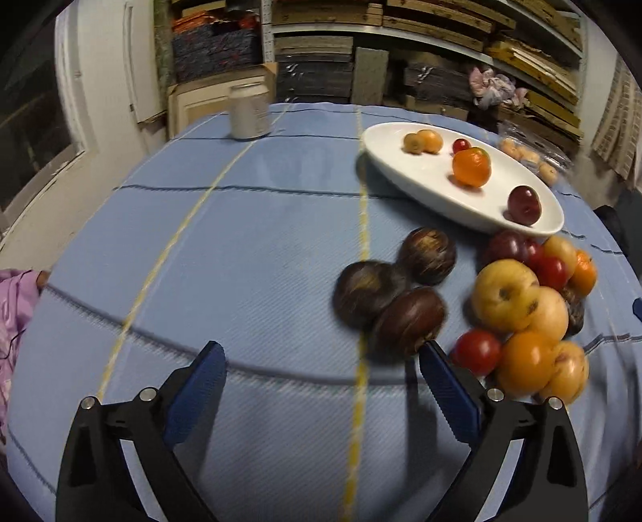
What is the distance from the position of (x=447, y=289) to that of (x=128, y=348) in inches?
8.67

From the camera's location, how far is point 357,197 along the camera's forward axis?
0.22 meters

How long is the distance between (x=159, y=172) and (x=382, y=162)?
0.29 meters

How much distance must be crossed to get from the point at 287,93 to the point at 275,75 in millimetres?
139

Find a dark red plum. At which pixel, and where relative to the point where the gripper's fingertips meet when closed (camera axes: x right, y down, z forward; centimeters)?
(524,204), offset (19.5, -10.1, 4.2)

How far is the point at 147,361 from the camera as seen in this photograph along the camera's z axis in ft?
0.38

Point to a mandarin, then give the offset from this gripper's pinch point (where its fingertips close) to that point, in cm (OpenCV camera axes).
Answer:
(472, 166), offset (15.9, -14.8, 7.9)

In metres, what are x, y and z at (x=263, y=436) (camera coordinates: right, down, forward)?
(-0.029, 0.079, 0.098)

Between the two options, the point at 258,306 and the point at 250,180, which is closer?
the point at 258,306

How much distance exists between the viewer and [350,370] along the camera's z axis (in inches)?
4.77

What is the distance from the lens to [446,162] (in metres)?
0.28

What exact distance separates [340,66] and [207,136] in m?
1.03

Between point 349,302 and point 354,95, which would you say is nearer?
point 349,302

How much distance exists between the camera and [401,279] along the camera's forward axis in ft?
0.43

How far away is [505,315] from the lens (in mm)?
110

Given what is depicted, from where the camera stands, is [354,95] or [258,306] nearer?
[258,306]

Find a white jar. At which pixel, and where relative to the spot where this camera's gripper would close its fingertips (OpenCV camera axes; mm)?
(249,110), offset (-106, -272, 161)

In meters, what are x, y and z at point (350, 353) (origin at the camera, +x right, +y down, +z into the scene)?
(0.015, 0.043, 0.127)

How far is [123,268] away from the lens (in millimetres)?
161

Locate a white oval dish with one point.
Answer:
[421,176]

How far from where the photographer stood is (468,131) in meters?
0.42
